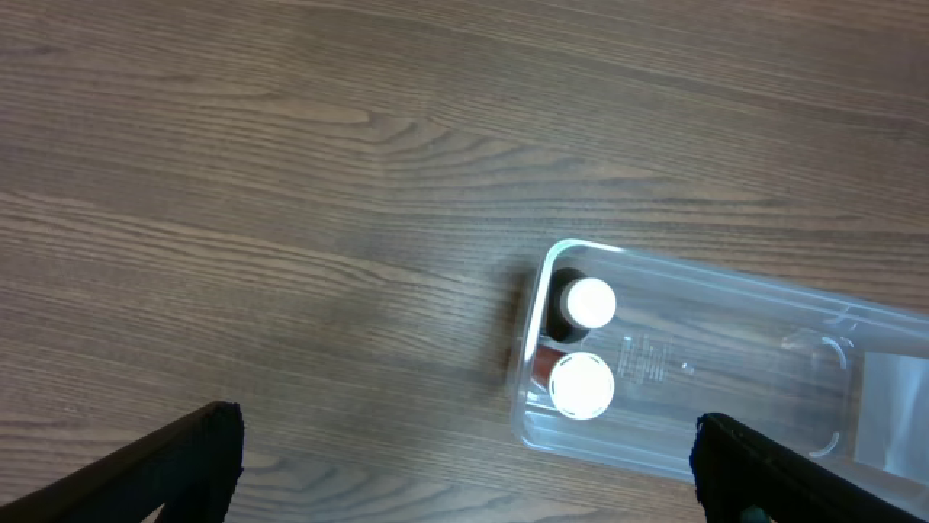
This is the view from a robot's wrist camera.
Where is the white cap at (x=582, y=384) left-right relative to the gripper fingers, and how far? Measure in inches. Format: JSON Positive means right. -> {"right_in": 2.4}
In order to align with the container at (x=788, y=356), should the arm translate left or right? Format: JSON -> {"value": "right"}
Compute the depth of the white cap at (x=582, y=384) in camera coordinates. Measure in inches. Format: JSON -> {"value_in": 9.5}
